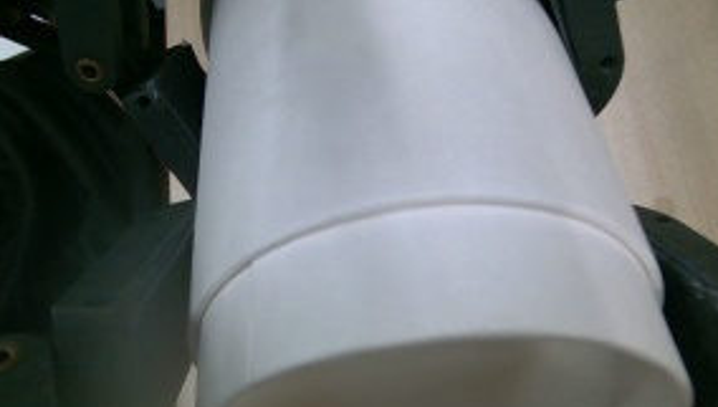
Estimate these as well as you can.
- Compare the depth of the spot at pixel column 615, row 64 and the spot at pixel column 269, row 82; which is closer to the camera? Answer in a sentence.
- It looks like the spot at pixel column 269, row 82 is nearer.
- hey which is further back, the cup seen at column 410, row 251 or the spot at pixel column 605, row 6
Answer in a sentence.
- I think the spot at pixel column 605, row 6.
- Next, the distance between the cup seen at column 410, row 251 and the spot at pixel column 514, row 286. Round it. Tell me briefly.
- Just about 1 cm.
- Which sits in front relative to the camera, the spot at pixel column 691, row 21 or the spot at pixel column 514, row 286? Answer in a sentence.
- The spot at pixel column 514, row 286 is in front.
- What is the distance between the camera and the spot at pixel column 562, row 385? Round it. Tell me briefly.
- Maybe 6 cm.
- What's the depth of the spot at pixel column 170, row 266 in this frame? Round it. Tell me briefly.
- Somewhere near 7 cm.
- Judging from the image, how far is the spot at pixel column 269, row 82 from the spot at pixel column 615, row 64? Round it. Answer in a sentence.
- I get 7 cm.
